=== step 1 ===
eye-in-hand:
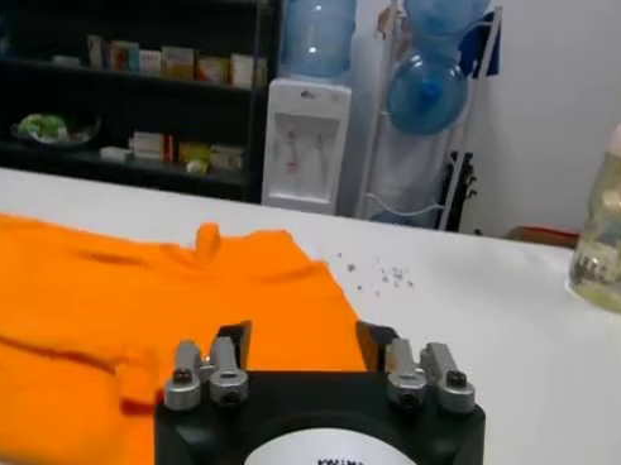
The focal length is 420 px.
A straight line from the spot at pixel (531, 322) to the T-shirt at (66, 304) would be 459 mm long.
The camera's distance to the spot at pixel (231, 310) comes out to 396 mm.
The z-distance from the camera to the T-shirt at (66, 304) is 371 mm.
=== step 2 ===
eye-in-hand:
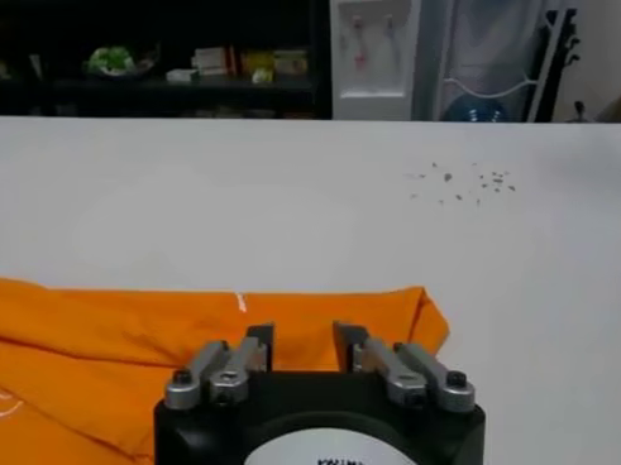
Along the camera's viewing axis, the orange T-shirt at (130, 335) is 346 mm out.
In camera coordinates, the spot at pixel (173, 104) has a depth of 2056 mm.
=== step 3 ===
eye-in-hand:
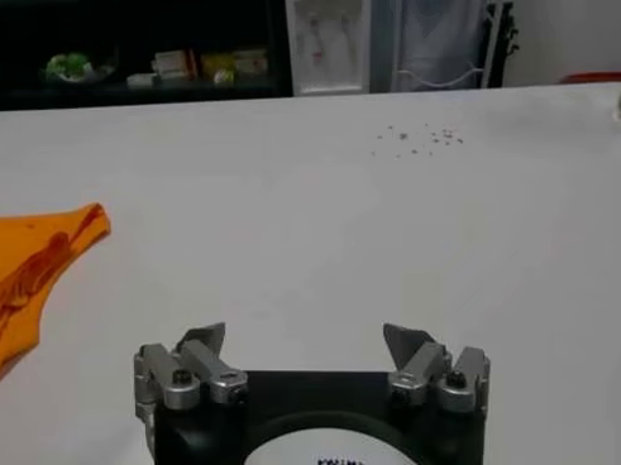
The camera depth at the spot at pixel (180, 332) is 317 mm.
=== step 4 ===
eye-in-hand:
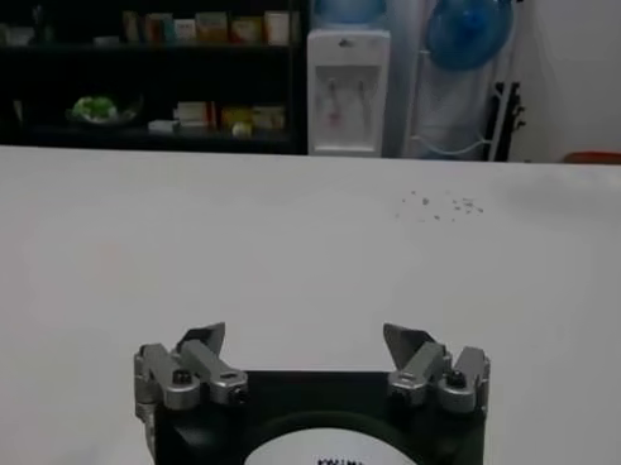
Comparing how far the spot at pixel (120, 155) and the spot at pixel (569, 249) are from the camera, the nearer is the spot at pixel (569, 249).
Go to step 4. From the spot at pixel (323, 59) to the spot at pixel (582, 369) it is 1397 mm.
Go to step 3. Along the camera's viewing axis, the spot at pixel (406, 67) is 1854 mm out.
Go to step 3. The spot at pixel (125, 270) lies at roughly 379 mm from the camera.
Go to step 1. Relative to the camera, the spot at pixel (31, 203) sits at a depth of 557 mm.
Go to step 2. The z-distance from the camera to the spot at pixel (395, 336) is 330 mm.
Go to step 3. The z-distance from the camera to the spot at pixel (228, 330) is 317 mm.
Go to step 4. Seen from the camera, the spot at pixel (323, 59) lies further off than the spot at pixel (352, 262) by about 1058 mm.
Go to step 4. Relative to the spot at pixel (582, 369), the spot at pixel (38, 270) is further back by 114 mm.
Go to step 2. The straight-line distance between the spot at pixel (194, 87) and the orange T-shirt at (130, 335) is 1657 mm.
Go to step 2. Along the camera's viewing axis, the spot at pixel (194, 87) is 1797 mm out.
